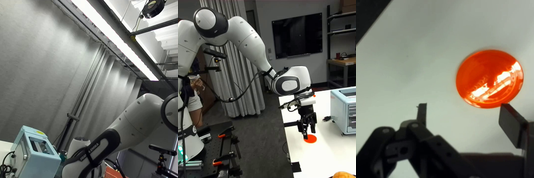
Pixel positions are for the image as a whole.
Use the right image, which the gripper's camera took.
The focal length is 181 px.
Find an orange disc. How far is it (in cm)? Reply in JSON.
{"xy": [486, 74], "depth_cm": 19.2}
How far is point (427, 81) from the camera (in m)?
0.20
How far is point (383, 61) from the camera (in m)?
0.20
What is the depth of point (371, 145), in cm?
10.1
